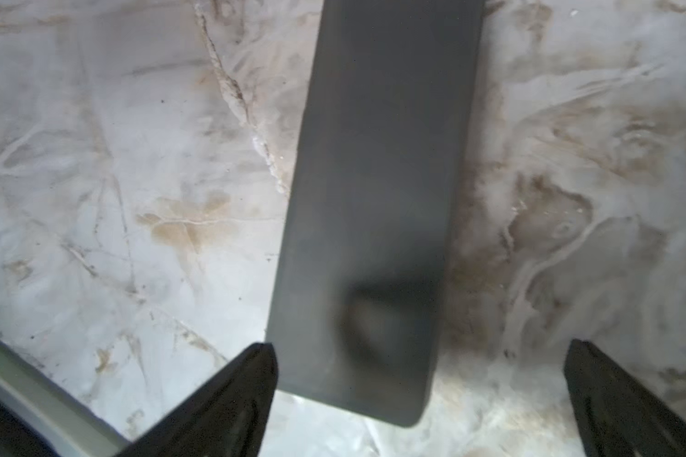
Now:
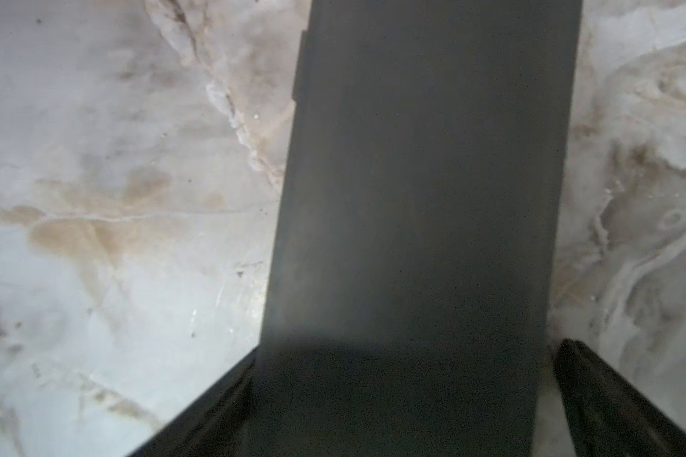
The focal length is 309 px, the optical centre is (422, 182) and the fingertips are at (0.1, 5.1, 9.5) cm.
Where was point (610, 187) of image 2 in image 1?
[516, 206]
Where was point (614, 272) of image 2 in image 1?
[517, 268]
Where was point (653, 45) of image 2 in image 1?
[549, 102]
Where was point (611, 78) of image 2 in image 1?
[518, 127]
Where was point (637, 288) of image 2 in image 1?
[535, 280]
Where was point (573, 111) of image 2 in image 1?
[488, 152]
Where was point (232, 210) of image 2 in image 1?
[266, 218]
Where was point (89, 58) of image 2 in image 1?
[187, 123]
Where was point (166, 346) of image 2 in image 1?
[224, 305]
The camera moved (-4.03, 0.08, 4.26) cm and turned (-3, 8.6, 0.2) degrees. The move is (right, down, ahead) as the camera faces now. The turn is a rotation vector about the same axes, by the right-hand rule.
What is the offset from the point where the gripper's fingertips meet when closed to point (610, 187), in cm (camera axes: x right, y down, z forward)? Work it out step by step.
In image 1: (516, 206)
Lens distortion: small
With the camera's turn undone = (516, 206) rotated by (3, -8.6, -0.2) degrees = (467, 189)
Shift in x = 467 - 610 = -143 px
Pixels from centre = 467 - 422 = 45 px
Depth = (focal length * move right - pixels from centre * move ahead) / shift = (309 * (-4.03) - 45 * 4.26) / (-143) = (-1245.27 - 191.7) / (-143) = -1436.97 / (-143) = 10.0 cm
Right of the camera = (x - centre x) * depth / focal length = (610 - 422) * 10.0 / 309 = 6.1 cm
Down from the camera = (y - centre y) * depth / focal length = (187 - 182) * 10.0 / 309 = 0.2 cm
Offset = (right, down, depth) - fingertips = (6.1, 0.2, 10.0) - (0.1, 5.1, 9.5) = (6.0, -4.9, 0.5) cm
Between the fingers? no
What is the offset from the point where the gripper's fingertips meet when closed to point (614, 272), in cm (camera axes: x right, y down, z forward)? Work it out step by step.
In image 1: (517, 268)
Lens distortion: small
With the camera's turn undone = (517, 268) rotated by (3, -8.6, -0.2) degrees = (468, 248)
Shift in x = 468 - 614 = -146 px
Pixels from centre = 468 - 422 = 46 px
Depth = (focal length * move right - pixels from centre * move ahead) / shift = (309 * (-4.03) - 46 * 4.26) / (-146) = (-1245.27 - 195.96) / (-146) = -1441.23 / (-146) = 9.9 cm
Right of the camera ~ 6.2 cm
Down from the camera ~ 2.7 cm
Offset = (right, down, depth) - fingertips = (6.2, 2.7, 9.9) - (0.1, 5.1, 9.5) = (6.1, -2.4, 0.4) cm
Between the fingers? no
